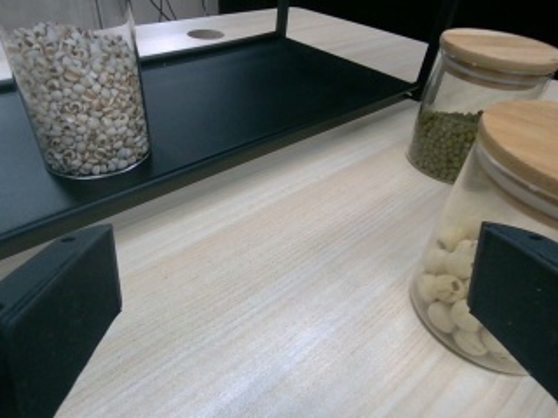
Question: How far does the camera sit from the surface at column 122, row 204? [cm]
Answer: 20.8 centimeters

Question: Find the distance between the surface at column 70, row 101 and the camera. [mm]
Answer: 187 millimeters

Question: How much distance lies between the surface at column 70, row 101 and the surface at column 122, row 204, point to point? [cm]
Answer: 5.9 centimeters

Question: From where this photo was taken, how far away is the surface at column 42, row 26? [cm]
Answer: 16.7 centimeters

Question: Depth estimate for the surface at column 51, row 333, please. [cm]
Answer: 6.5 centimeters

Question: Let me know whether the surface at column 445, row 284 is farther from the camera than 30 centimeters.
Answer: no

